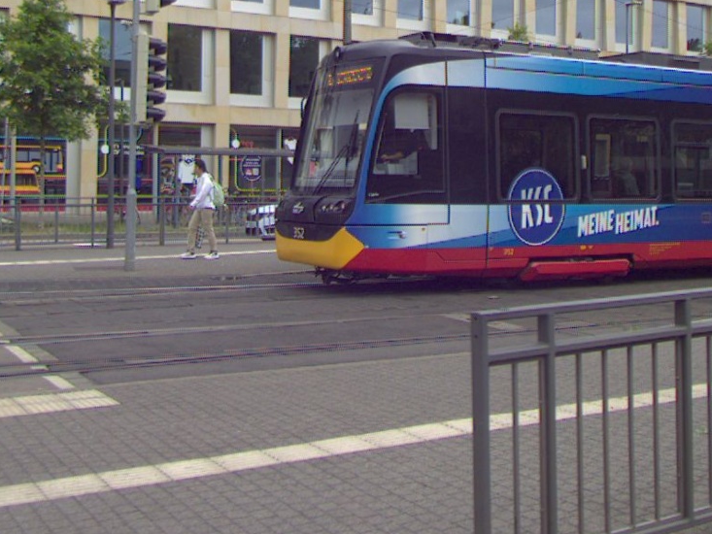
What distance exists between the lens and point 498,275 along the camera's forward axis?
14.0 m

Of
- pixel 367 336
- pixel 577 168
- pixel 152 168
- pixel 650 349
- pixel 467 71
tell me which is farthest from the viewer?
pixel 152 168

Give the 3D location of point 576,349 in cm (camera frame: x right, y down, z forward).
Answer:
(190, 66, 848)

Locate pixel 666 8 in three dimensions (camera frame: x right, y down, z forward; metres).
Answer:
(16.87, -13.50, 51.55)

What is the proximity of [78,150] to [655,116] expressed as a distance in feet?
82.5

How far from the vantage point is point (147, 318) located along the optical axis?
33.0 ft

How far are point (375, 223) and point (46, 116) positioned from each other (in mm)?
18474

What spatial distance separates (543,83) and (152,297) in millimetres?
6277

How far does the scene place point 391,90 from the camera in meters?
12.7

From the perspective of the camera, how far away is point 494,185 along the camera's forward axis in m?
13.4

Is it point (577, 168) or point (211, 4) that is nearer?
point (577, 168)

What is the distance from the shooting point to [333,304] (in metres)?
11.3

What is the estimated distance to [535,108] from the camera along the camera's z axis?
13.7 metres

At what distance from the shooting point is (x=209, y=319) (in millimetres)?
10197

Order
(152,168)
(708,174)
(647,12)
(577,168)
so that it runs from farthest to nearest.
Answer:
(647,12), (152,168), (708,174), (577,168)

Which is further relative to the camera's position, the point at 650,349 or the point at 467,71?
the point at 467,71

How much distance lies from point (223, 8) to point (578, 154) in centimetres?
2634

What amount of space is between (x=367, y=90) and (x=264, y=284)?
9.72 feet

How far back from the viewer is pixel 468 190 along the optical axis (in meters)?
13.2

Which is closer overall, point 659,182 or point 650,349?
point 650,349

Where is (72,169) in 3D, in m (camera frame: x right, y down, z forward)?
(-10.66, -3.50, 35.29)

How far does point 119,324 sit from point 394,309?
10.3 ft

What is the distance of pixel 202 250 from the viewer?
55.9 ft
